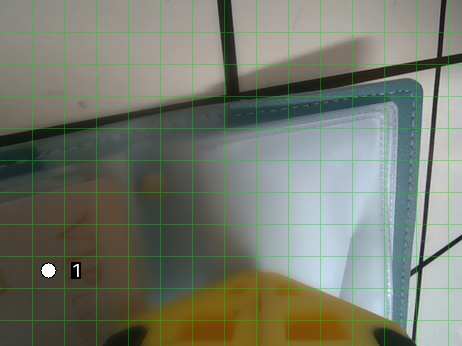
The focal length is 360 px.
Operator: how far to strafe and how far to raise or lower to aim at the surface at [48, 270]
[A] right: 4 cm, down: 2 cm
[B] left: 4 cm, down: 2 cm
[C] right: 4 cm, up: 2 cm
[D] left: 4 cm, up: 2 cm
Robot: D
